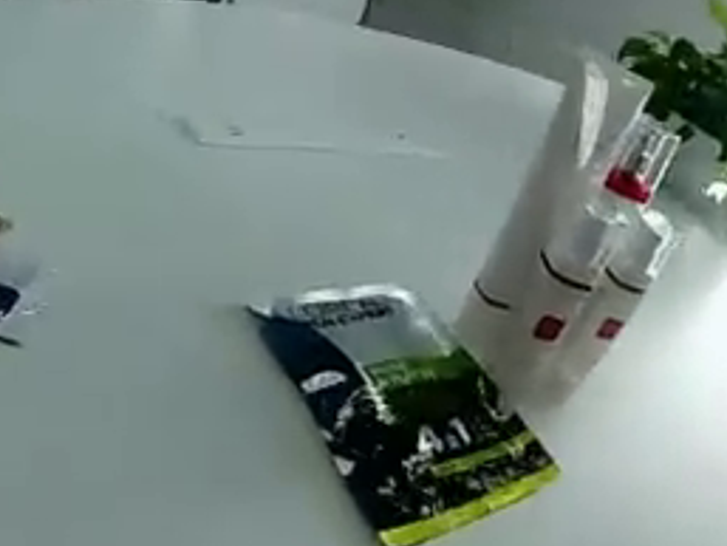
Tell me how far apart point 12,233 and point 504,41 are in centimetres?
309.8

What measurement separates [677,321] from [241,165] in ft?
1.36

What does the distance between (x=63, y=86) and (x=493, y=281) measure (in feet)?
1.40

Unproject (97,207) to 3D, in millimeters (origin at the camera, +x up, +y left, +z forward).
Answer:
(44, 167, 352)

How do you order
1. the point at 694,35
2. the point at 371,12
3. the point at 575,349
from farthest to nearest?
1. the point at 371,12
2. the point at 694,35
3. the point at 575,349

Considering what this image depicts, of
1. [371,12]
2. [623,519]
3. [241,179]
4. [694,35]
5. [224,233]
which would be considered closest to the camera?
[623,519]

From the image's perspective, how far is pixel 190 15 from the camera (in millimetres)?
844

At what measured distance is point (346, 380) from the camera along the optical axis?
0.966 feet

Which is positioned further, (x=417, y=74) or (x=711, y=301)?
(x=417, y=74)

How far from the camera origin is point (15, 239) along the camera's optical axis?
301mm

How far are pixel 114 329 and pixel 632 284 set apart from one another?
0.916ft

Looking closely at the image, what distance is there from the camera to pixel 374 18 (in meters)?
3.57

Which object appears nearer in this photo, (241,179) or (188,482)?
(188,482)

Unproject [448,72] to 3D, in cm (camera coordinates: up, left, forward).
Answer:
(36.1, -15.5, 102.7)

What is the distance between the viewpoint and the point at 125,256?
0.32 metres

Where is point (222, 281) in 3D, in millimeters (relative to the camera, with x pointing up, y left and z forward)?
(-4, 80, 332)

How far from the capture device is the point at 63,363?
0.24 m

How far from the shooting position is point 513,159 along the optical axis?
713mm

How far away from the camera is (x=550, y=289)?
29.8 centimetres

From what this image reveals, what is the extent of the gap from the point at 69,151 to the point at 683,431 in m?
0.49

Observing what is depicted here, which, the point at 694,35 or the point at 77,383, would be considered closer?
the point at 77,383

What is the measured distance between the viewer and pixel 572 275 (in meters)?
0.29

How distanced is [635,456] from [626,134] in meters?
0.19
